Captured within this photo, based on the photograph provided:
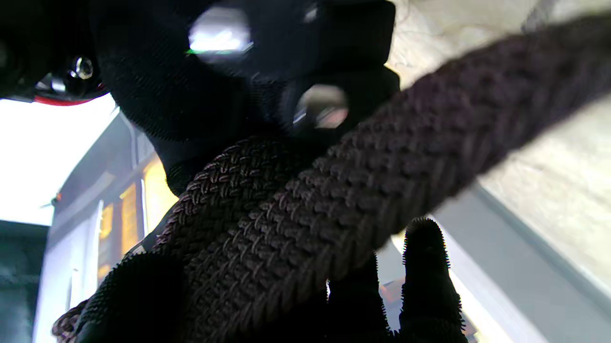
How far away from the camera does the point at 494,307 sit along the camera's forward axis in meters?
0.323

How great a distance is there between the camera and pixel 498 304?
1.058ft

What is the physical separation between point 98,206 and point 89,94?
3.093 feet

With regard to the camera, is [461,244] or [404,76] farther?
[461,244]

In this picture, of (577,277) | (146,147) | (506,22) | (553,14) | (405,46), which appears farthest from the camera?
(146,147)

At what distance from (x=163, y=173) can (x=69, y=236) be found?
45.3 cm

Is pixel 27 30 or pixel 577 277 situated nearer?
pixel 27 30

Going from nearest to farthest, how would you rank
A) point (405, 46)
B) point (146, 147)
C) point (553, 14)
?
point (553, 14)
point (405, 46)
point (146, 147)

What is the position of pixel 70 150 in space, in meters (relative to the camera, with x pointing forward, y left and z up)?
(1.050, 0.928, 0.123)

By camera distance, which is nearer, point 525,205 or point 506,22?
point 506,22

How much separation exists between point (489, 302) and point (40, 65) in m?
0.456

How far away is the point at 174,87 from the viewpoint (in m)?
0.097

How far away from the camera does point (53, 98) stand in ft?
0.366

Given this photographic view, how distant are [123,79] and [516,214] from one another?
0.447 meters

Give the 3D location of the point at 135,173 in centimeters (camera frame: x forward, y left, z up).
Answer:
(82.9, 51.9, 2.3)

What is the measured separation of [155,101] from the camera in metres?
0.099

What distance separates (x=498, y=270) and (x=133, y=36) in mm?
436

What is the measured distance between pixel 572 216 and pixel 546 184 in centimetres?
3.8

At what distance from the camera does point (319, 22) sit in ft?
0.201

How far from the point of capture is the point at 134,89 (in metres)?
0.097

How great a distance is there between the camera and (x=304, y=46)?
6.4cm

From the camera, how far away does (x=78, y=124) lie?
1003mm

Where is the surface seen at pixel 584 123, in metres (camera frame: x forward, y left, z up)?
(0.148, -0.166, 0.033)
